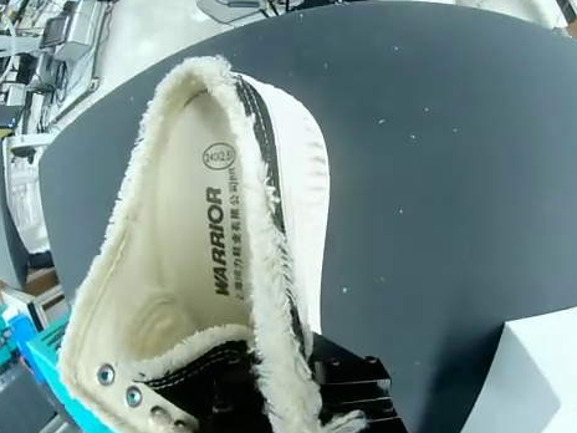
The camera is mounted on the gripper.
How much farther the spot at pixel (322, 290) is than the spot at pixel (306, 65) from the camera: 0.04 meters.
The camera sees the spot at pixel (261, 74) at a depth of 0.23 meters.
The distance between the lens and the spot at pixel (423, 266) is 0.22 meters.
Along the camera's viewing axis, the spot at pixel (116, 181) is 0.30 meters out.
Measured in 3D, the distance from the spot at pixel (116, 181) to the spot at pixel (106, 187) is 0.03 meters.
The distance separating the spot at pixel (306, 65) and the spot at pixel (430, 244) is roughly 0.20 meters.
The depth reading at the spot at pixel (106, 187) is 0.31 meters.
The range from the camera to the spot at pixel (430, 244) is 0.22 meters.
